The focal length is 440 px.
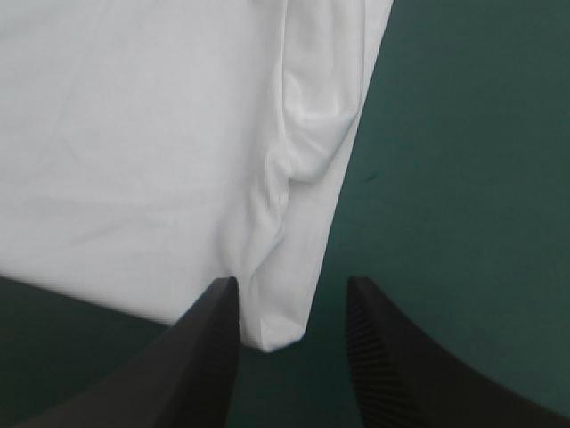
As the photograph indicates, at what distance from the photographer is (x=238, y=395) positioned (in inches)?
8.45

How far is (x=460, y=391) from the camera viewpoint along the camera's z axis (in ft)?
0.224

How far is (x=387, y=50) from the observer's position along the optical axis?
25.0 centimetres

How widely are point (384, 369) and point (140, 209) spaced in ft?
0.607

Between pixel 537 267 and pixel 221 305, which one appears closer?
pixel 221 305

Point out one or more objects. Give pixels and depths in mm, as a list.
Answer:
- T-shirt [134,160]: 245 mm

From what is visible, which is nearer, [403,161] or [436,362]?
[436,362]

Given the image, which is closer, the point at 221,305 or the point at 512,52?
the point at 221,305

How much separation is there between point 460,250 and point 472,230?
12 mm

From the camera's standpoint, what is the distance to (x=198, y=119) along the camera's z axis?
9.74 inches

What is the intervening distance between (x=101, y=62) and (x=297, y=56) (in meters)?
0.115

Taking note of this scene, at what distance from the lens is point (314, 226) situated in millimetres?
229

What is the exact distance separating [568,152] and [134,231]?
0.231m

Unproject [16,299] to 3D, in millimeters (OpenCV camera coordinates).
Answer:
(-140, 56, 233)

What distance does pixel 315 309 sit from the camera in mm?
220

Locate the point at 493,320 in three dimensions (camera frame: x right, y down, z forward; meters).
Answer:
(0.101, 0.061, 0.213)

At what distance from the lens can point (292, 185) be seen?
23.3cm

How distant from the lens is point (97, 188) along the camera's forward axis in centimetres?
24.3
